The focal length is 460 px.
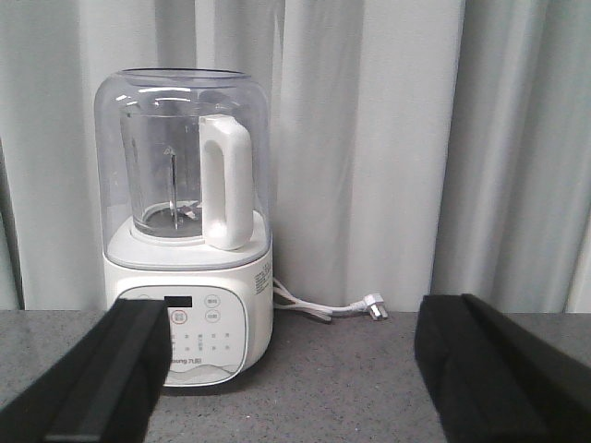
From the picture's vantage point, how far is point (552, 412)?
7.2 centimetres

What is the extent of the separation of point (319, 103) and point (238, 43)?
0.135 m

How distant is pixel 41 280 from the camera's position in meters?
0.698

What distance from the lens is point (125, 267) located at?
50.4 centimetres

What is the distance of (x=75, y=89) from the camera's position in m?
0.638

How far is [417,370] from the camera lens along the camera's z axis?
0.602 meters

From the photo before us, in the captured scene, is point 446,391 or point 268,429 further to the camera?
point 268,429

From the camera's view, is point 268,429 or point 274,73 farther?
point 274,73

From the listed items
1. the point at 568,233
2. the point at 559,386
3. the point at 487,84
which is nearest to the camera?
the point at 559,386

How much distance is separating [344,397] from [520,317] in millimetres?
349

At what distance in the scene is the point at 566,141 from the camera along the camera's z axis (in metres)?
0.681

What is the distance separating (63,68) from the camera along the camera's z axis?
0.625 meters

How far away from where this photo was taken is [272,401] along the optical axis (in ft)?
1.787

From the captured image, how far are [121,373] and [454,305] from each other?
0.071m

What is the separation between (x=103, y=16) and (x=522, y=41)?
1.790 feet

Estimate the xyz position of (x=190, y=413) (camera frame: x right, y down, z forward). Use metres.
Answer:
(-0.120, 0.234, 0.526)

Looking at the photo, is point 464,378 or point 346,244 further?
point 346,244

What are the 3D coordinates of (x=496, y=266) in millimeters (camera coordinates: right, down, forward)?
(326, 96, 754)

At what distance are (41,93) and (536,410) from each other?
0.691 m

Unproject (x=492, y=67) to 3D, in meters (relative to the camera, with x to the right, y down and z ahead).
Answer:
(0.271, -0.194, 0.640)

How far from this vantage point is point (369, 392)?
0.564 meters

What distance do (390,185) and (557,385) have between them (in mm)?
618

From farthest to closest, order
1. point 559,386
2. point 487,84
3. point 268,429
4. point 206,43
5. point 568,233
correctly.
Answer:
point 568,233 → point 487,84 → point 206,43 → point 268,429 → point 559,386
